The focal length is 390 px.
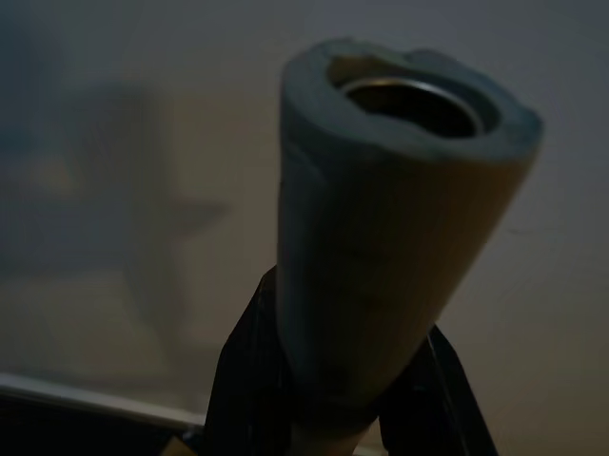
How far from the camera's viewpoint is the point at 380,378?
0.210 feet

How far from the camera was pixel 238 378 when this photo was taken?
0.064 meters

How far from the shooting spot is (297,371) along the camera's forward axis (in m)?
0.066

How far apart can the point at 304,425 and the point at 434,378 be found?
0.028m

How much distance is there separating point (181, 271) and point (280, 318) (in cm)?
19.6

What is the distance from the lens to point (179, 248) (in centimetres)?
23.6

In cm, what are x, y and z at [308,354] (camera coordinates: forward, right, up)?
(6.3, 0.0, -2.1)

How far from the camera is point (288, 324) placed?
0.209 ft

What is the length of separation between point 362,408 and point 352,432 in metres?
0.010

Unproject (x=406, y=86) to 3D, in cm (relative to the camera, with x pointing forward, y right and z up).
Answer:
(6.4, 1.7, 2.3)

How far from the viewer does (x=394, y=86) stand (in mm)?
64

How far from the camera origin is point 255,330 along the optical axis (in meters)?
0.070

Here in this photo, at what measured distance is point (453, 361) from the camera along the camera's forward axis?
0.070 meters

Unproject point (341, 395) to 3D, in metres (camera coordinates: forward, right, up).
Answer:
(0.067, 0.006, -0.029)

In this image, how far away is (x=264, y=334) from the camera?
68mm
